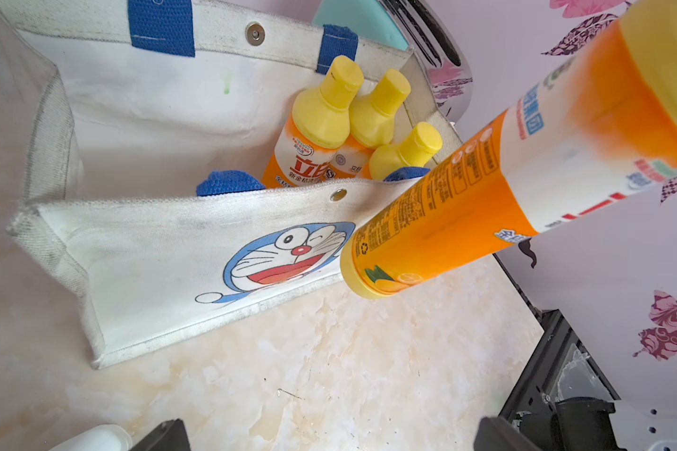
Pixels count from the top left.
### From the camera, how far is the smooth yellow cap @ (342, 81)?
24.3 centimetres

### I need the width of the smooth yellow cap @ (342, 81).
2.6 centimetres

